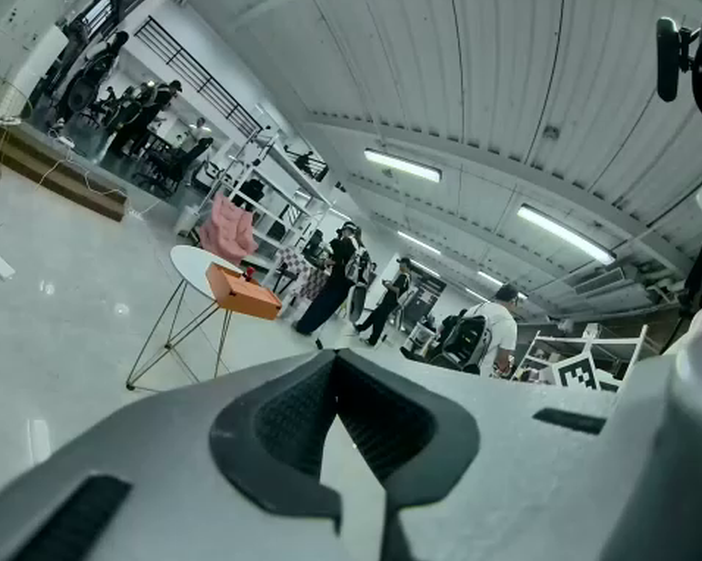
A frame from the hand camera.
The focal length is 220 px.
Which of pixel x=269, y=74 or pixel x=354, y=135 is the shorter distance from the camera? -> pixel x=269, y=74
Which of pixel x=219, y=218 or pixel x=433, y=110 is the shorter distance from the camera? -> pixel x=433, y=110
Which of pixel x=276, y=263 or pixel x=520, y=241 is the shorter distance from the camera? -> pixel x=276, y=263
